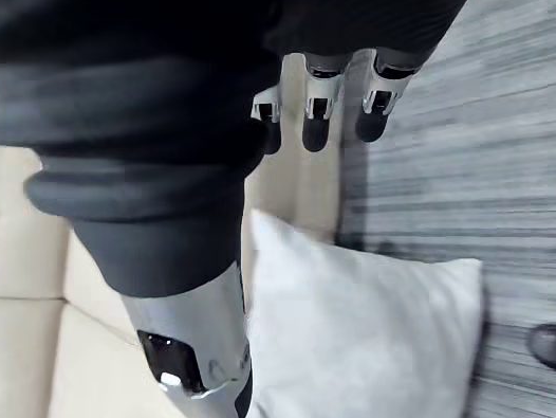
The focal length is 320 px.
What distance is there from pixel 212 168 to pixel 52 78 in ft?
0.09

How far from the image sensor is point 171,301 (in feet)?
0.21

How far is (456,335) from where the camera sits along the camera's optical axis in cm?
46.8

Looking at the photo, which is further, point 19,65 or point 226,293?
point 226,293

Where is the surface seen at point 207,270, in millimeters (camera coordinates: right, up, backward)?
(-15, -13, -66)

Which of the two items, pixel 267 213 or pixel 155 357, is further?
pixel 267 213

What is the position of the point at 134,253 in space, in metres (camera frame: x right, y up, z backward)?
(-0.027, -0.008, -0.060)

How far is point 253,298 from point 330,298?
0.13 metres

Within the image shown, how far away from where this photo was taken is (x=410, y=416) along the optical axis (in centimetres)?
45.9

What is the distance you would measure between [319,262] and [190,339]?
1.548 feet

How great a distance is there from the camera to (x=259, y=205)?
0.55 m

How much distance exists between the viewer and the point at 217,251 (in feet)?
0.22

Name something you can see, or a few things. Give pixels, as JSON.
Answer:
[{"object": "white cushion", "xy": [372, 351]}]

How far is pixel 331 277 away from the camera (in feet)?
1.70

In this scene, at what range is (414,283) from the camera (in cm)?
49.3

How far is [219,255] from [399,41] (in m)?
0.07

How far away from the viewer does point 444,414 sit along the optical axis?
45.6 cm

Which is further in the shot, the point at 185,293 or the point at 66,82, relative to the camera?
the point at 185,293
